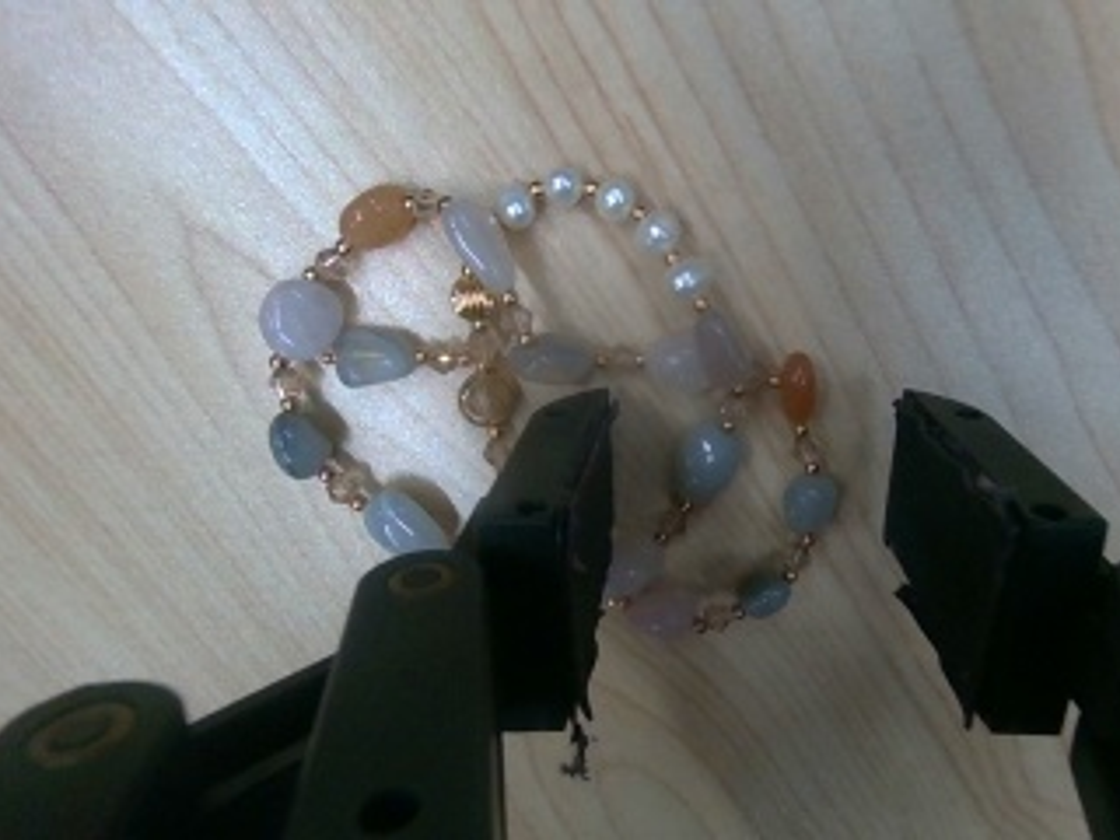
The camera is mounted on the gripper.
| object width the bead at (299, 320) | 1.1 centimeters |
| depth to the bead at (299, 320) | 10.5 centimeters |
